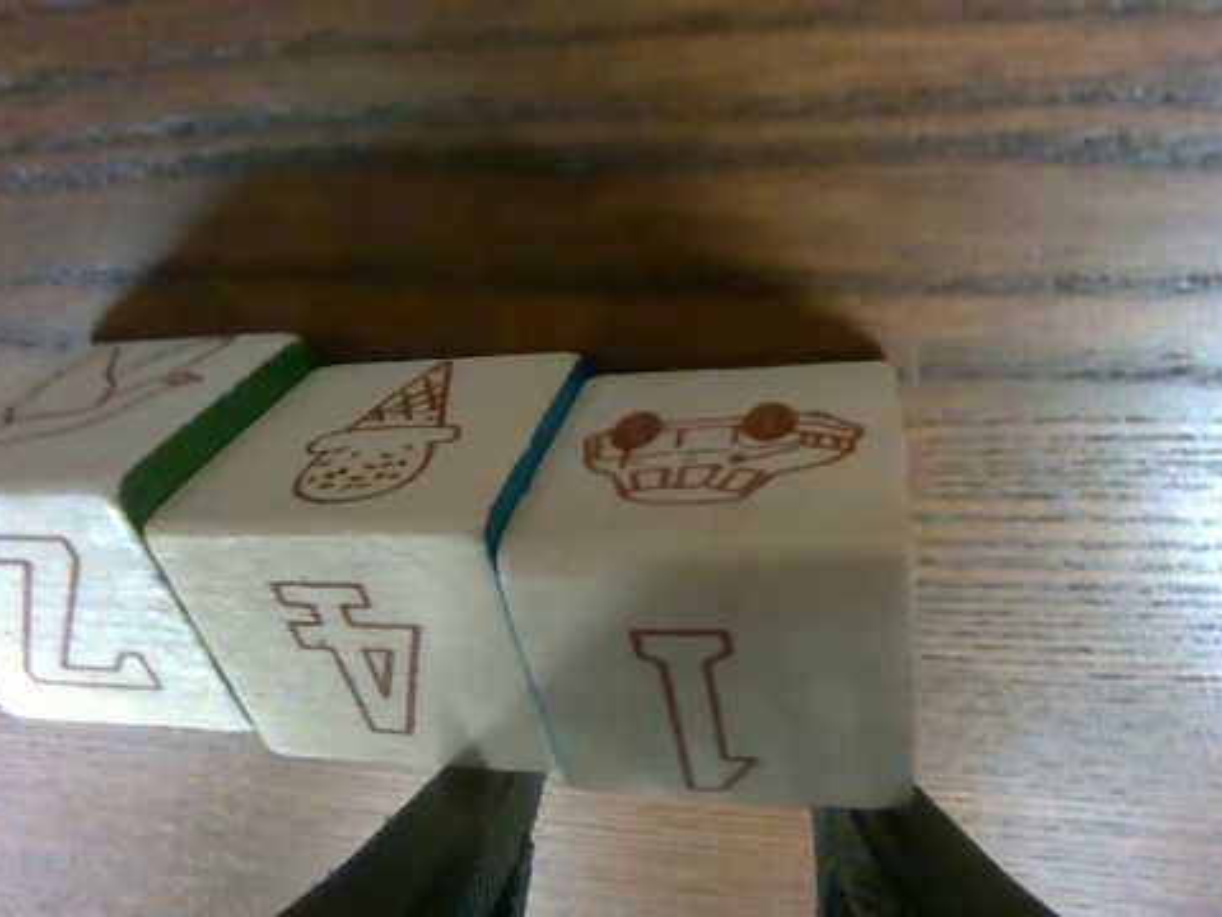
the pale block at <709, 546>, width
(Unit: cm) A rough figure will do. -> 3
Measure the straight-line distance from the cube at <11, 500> to the pale block at <709, 546>. (Unit: cm) A rough figure will do. -> 6
